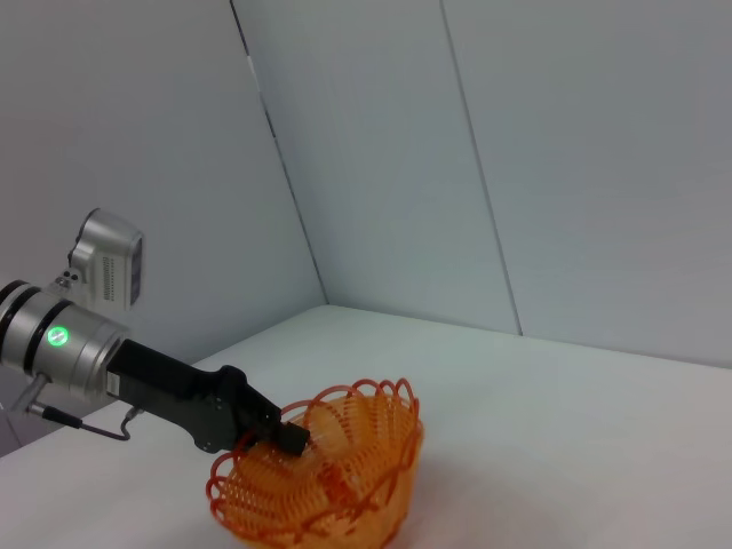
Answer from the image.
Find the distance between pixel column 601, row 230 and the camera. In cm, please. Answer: 53.6 centimeters.
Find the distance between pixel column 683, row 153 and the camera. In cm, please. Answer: 45.8 centimeters.
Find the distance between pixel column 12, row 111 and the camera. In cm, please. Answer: 77.2 centimeters.
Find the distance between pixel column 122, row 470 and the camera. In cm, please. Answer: 64.1 centimeters.
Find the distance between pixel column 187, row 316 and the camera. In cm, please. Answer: 89.4 centimeters.
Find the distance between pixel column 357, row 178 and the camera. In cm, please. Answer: 79.5 centimeters.
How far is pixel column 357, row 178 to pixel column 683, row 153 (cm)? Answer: 40.5 centimeters.
